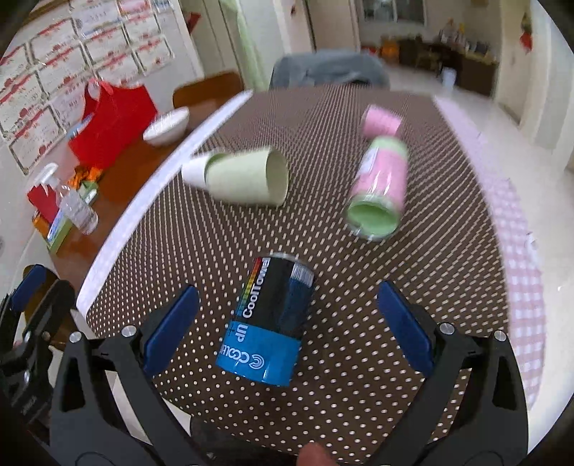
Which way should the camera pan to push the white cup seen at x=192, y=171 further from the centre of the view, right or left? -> right
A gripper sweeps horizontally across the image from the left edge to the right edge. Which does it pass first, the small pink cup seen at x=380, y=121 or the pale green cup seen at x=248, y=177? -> the pale green cup
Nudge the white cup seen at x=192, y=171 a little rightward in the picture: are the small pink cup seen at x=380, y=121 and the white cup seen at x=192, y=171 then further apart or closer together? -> closer together
